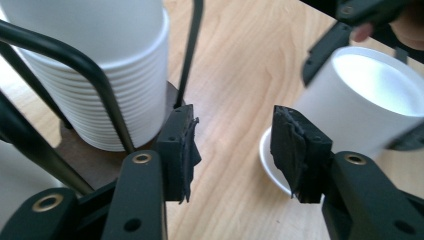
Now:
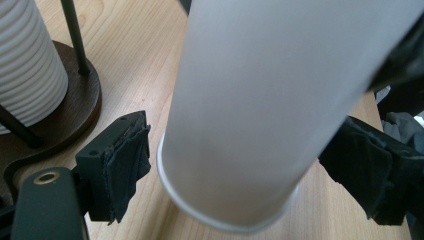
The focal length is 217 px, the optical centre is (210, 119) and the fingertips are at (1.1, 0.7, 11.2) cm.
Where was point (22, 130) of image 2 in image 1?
[132, 149]
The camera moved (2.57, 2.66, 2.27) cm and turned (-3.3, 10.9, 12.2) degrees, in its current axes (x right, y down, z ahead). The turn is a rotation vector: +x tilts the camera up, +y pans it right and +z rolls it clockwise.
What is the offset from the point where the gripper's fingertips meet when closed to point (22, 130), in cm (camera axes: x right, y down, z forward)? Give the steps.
Match in image 1: (132, 149)
Lens distortion: small
With the camera's turn undone = (132, 149) rotated by (3.3, -10.9, -12.2) degrees = (90, 160)
Shift in x = 90 − 22 = 68 px
Pixels from centre = 90 − 210 = -120 px
Depth = (focal length × move right − pixels from centre × move ahead) ÷ shift = (217 × 2.57 − (-120) × 2.27) ÷ 68 = (557.69 − (-272.4)) ÷ 68 = 830.09 ÷ 68 = 12.2 cm
Right of the camera = (x − centre x) × depth ÷ focal length = (22 − 210) × 12.2 ÷ 217 = -10.6 cm
Down from the camera = (y − centre y) × depth ÷ focal length = (130 − 119) × 12.2 ÷ 217 = 0.6 cm
Offset = (right, down, depth) − fingertips = (-10.6, 0.6, 12.2) − (1.1, 0.7, 11.2) = (-11.7, -0.1, 1.0) cm
Is that point where the fingertips would close? no
